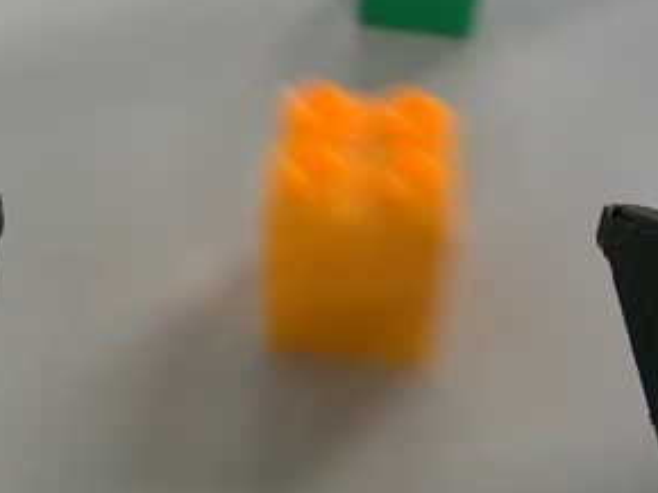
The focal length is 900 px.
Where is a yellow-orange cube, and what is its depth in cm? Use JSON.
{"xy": [364, 169], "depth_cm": 15.1}
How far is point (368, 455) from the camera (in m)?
0.147
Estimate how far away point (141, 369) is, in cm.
16.2
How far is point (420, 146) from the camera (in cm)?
15.4
